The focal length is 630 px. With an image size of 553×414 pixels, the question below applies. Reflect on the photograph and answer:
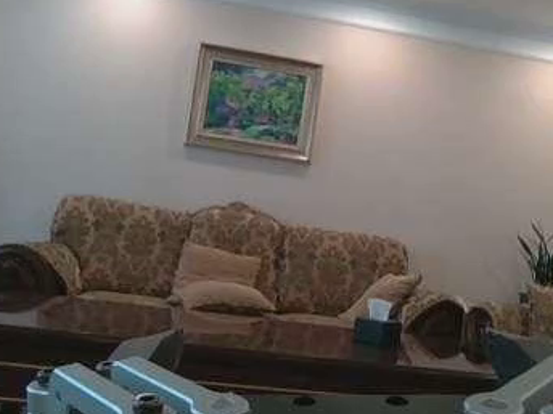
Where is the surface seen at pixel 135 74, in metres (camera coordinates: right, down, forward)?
(-0.880, -0.831, 3.962)

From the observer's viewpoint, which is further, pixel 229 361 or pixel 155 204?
pixel 155 204

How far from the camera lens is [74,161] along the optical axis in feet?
12.74

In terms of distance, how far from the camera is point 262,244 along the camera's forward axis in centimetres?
369.8

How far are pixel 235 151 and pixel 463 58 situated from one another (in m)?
1.69

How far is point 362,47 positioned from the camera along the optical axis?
13.614ft

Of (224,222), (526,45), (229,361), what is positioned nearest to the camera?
(229,361)

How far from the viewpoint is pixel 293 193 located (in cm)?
403.3

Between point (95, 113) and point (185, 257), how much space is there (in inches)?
43.86

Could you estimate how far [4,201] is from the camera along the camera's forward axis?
3816 millimetres

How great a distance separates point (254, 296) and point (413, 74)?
2.00 metres

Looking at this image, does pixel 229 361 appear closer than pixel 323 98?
Yes

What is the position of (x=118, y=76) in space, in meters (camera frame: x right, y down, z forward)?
(-0.986, -0.817, 3.949)

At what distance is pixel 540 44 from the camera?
14.031 ft

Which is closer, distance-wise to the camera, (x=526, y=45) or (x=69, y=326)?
(x=69, y=326)

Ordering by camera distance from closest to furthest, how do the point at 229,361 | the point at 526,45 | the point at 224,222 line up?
the point at 229,361 < the point at 224,222 < the point at 526,45

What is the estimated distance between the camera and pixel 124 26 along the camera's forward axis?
13.036ft

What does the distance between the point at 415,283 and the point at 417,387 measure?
1.44m

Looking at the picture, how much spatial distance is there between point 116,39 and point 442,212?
93.40 inches

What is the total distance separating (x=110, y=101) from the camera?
12.907 ft

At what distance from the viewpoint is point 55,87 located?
389.9cm

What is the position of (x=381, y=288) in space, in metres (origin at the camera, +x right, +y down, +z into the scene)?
(0.558, 0.431, 3.342)

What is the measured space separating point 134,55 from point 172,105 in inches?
15.51
